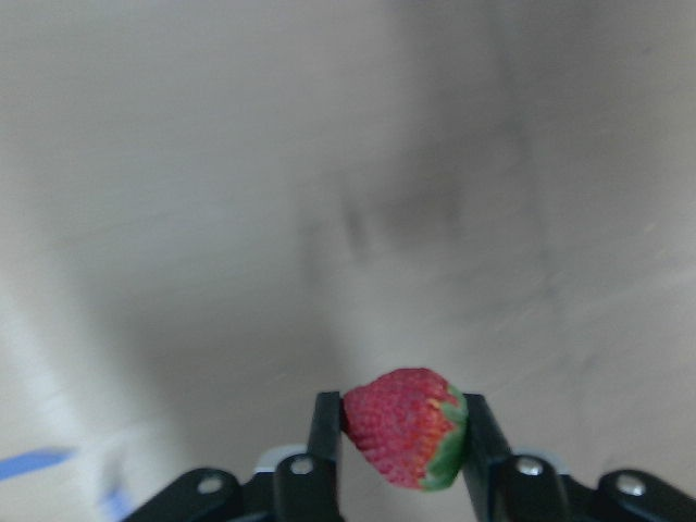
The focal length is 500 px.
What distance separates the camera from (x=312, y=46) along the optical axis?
0.606 feet

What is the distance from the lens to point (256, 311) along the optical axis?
20.1 cm

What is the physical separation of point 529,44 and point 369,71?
6.4 cm

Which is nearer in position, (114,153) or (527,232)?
(114,153)

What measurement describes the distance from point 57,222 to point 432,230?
0.142 metres

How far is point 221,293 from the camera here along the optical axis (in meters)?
0.197

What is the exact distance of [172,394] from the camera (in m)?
0.201

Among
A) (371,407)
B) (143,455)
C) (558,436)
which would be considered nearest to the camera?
(371,407)

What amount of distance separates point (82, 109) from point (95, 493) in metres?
0.150

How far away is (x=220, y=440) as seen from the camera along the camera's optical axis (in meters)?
0.208

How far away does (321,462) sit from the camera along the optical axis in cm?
11.7

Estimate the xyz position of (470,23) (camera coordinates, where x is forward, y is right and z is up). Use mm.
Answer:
(191, 45, 91)

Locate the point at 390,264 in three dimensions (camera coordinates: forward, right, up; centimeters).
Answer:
(20.6, 1.6, -0.1)

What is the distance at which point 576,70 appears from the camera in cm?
20.1

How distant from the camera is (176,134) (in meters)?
0.184

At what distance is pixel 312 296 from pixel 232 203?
4.8 cm

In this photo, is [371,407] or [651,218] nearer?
[371,407]

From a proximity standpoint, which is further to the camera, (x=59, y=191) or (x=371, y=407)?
(x=59, y=191)

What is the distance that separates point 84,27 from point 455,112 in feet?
0.448

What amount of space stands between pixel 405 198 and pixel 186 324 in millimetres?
99

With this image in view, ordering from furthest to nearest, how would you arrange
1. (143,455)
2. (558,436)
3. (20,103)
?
(558,436), (143,455), (20,103)

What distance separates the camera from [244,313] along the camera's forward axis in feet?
0.657

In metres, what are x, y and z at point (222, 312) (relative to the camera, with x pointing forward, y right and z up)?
(0.199, -0.051, -0.020)
